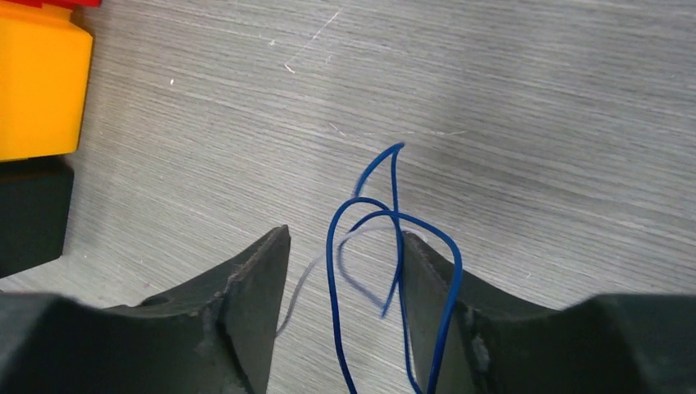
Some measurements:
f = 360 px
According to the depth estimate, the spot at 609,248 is 17.4 cm from the camera.
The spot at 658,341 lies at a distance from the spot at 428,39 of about 17.9 cm.
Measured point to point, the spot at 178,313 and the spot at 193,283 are 3.0 cm apart.
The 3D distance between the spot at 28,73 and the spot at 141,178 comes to 9.6 cm.
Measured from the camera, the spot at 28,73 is 23.8 cm away.
